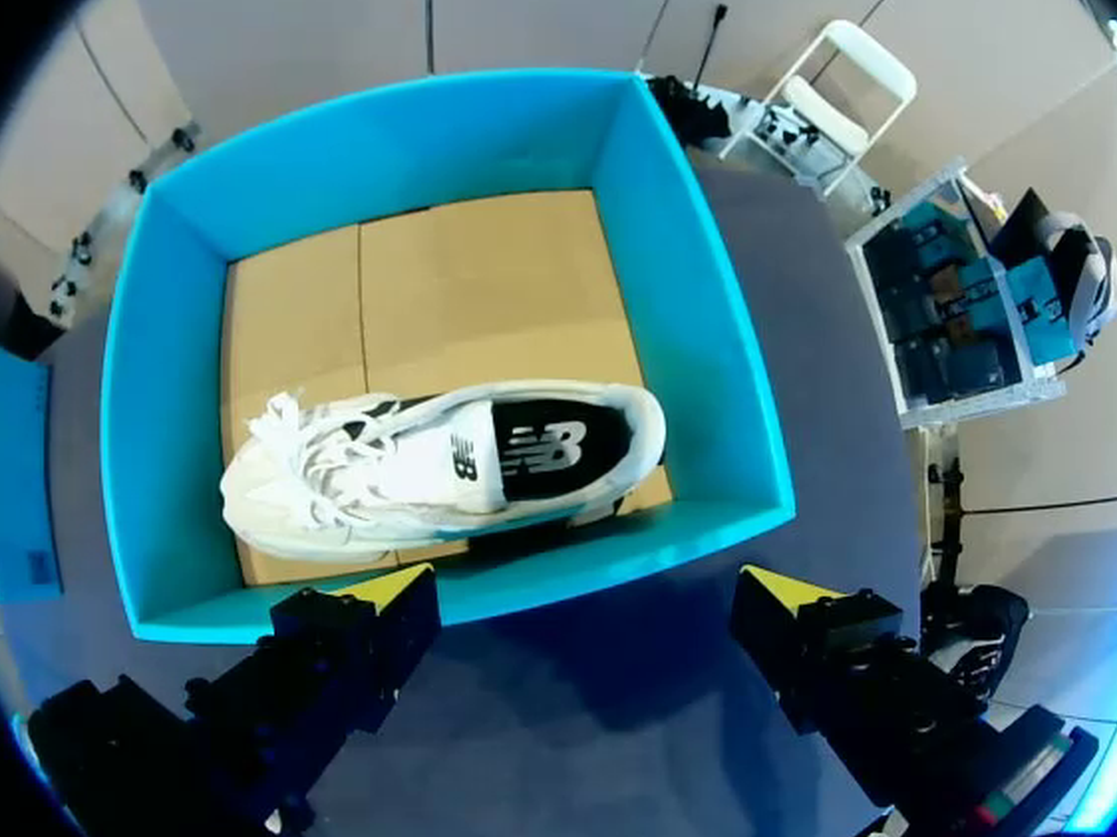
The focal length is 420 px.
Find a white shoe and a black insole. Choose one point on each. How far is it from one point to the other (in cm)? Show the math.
White shoe: at (350, 480), depth ≈ 18.9 cm
Black insole: at (545, 448), depth ≈ 20.7 cm
Difference in the image plane ≈ 10.2 cm
Depth difference = 20.7 - 18.9 = 1.8 cm
Straight-line distance = sqrt(difference in the image plane^2 + depth difference^2) = sqrt(10.2^2 + 1.8^2) = 10.4 cm
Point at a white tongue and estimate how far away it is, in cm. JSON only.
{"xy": [444, 464], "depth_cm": 19.0}
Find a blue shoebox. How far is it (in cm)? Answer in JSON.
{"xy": [342, 162], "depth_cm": 22.0}
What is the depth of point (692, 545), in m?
0.171
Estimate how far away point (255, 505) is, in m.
0.191
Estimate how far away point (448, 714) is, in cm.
25.3
